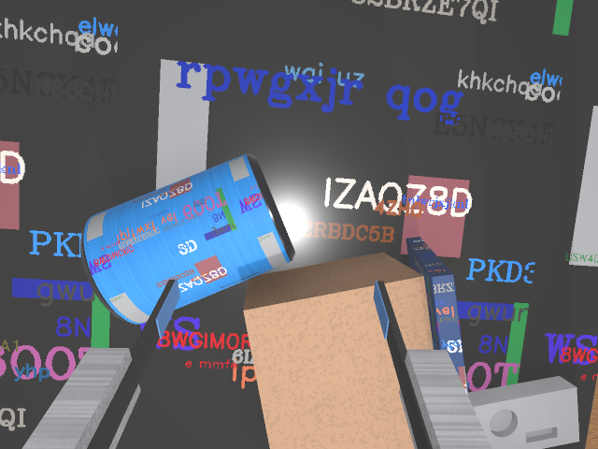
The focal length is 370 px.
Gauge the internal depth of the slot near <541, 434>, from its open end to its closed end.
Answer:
0.2 inches
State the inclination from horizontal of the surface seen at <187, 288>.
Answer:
39°
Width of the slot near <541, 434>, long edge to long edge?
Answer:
0.4 inches
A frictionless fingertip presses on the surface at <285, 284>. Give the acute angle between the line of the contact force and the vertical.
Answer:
90°
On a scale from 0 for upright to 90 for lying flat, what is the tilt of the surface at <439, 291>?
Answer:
75°
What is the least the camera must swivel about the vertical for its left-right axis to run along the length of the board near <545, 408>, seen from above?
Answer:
8°
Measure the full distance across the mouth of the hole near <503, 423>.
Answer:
0.9 inches
